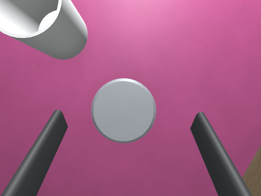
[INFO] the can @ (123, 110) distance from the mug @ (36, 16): 180mm
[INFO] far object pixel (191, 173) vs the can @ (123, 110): pixel (191, 173)
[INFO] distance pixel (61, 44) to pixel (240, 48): 253mm
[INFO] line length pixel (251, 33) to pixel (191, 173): 232mm
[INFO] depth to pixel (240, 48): 209mm
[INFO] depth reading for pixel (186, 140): 211mm
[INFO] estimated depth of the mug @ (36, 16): 192mm
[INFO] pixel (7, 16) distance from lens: 153mm
